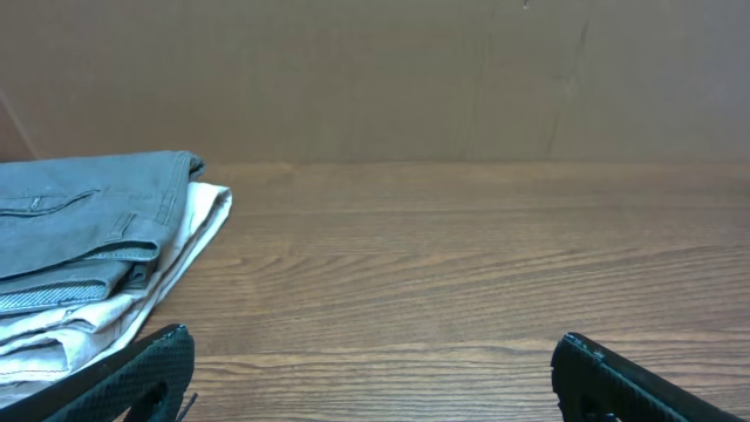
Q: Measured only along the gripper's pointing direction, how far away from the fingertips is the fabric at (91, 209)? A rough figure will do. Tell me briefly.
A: Looks like 0.22 m.
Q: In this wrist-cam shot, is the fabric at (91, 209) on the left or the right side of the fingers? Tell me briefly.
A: Left.
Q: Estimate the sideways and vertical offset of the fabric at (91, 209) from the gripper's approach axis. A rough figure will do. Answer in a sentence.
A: It's 0.24 m left and 0.07 m down.
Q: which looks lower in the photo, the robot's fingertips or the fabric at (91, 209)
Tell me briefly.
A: The robot's fingertips are lower in the photo.
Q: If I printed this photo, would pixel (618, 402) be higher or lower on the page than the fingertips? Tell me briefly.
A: Pixel (618, 402) is lower in the photo.
